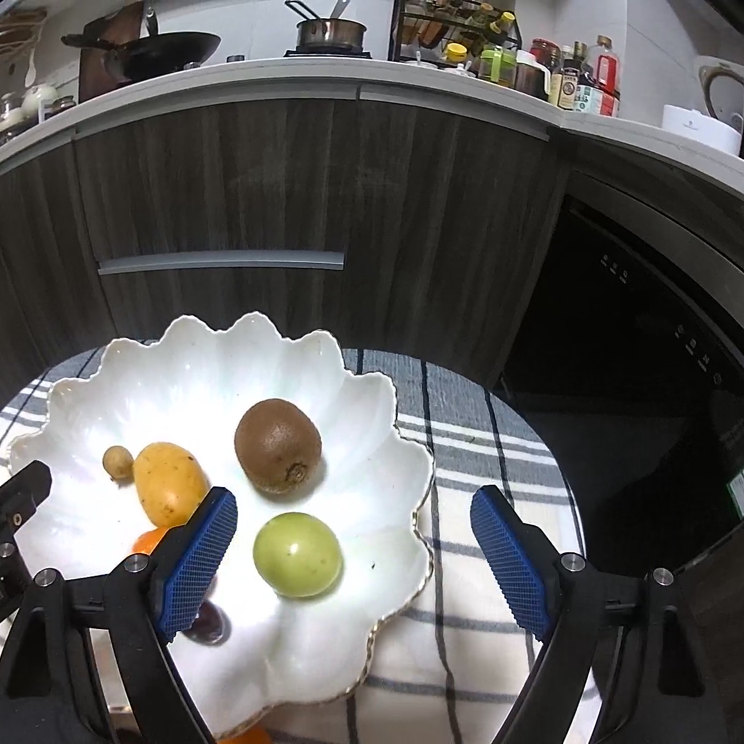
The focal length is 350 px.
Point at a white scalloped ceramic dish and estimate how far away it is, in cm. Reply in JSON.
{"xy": [183, 388], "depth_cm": 27.1}
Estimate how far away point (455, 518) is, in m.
0.237
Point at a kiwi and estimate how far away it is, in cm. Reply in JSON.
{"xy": [276, 443], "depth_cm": 20.9}
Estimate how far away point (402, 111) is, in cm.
46.3
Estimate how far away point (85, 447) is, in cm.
21.9
